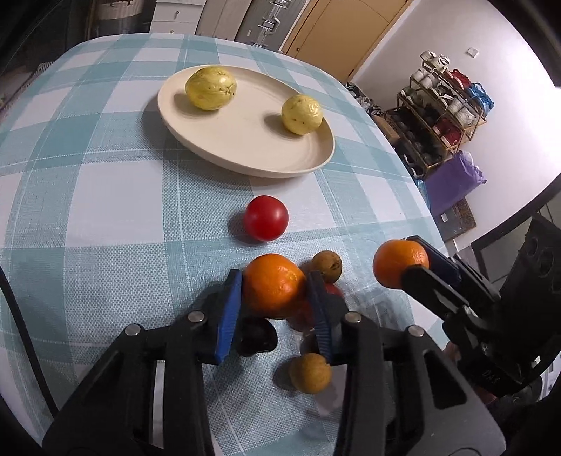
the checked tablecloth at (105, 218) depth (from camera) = 13.4 cm
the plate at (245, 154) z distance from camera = 22.6 cm
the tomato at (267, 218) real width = 3.6 cm
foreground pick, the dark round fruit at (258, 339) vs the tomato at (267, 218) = the dark round fruit
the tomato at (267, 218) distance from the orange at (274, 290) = 6.1 cm
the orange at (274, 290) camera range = 12.1 cm
